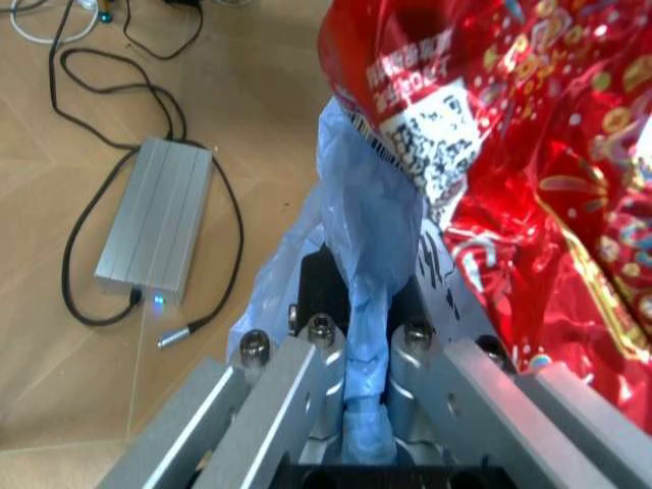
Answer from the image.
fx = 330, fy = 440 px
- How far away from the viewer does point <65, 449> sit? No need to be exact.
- 47 cm
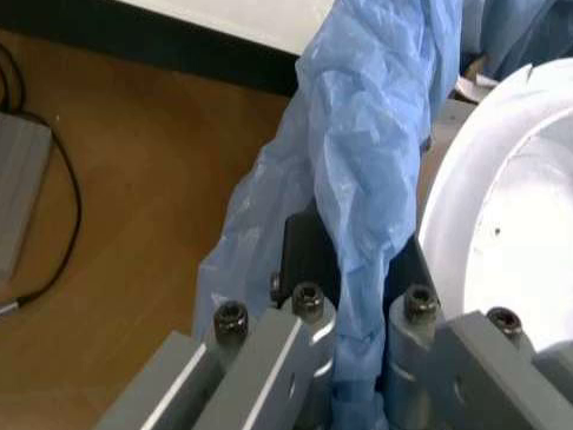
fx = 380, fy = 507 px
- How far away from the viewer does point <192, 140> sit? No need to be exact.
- 104 cm
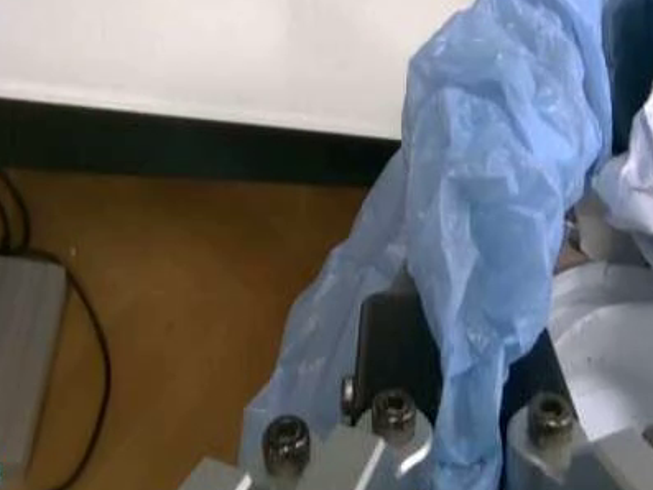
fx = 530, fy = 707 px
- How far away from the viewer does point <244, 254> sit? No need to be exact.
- 108 cm
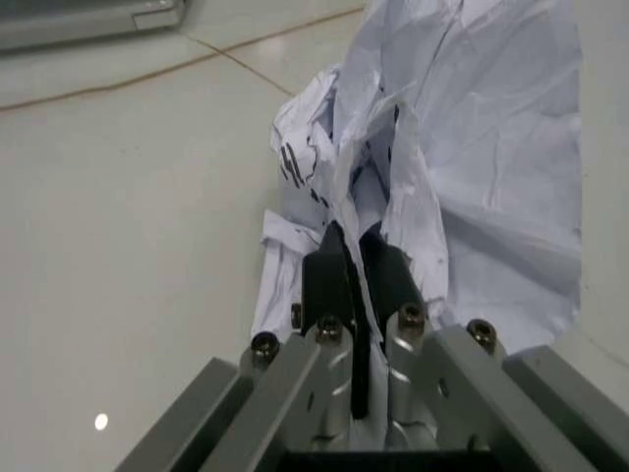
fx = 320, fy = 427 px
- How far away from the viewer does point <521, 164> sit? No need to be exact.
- 14 cm
